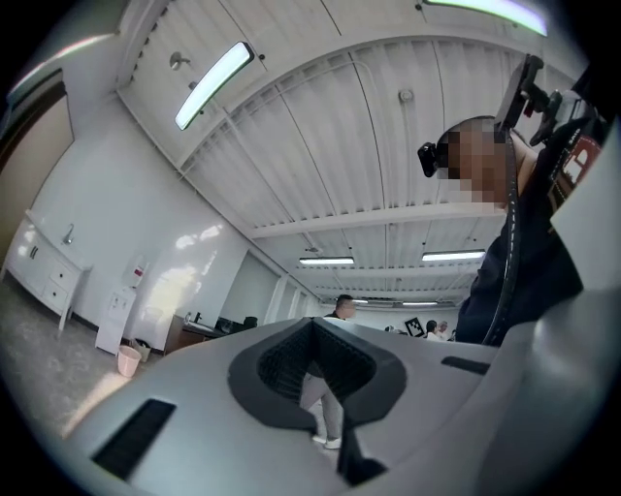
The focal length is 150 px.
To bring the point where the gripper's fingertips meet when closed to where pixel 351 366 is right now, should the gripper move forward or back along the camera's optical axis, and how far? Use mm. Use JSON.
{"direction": "back", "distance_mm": 40}

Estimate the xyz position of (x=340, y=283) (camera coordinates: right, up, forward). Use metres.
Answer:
(0.965, -1.202, 4.665)

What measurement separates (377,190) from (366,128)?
79.2cm

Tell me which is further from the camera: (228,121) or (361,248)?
(361,248)

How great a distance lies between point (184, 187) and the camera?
2.015 meters

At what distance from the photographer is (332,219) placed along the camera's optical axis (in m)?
2.282

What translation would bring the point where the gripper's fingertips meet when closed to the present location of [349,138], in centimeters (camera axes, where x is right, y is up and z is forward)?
(40.0, 119.2, 118.5)

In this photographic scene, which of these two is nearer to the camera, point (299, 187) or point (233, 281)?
point (299, 187)

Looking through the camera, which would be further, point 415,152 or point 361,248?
point 361,248

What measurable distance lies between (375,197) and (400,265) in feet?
6.905

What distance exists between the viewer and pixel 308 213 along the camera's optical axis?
2.418m

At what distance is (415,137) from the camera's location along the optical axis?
107.0cm

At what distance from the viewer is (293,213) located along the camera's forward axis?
2.492 m

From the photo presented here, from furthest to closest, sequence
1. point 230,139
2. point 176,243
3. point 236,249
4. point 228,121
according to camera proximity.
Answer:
point 236,249 → point 176,243 → point 230,139 → point 228,121

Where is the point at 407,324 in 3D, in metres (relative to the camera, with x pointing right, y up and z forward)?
(0.268, -0.216, 0.336)

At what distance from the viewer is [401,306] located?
4609mm

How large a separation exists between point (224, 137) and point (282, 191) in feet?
3.658

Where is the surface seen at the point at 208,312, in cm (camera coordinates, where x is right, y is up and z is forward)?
(-192.4, -123.8, 228.9)

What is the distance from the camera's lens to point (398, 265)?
314.3 centimetres

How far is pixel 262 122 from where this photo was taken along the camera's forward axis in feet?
4.262

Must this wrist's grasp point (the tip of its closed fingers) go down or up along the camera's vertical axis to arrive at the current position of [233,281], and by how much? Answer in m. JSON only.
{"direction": "down", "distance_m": 0.724}

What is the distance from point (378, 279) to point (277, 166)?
3819 millimetres

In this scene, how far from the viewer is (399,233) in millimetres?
2293

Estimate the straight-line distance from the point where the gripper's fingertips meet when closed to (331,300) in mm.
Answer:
6115

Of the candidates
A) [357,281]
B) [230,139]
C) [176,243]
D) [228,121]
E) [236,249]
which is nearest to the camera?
[228,121]

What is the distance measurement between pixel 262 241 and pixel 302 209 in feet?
5.194

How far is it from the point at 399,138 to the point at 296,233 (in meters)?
2.352
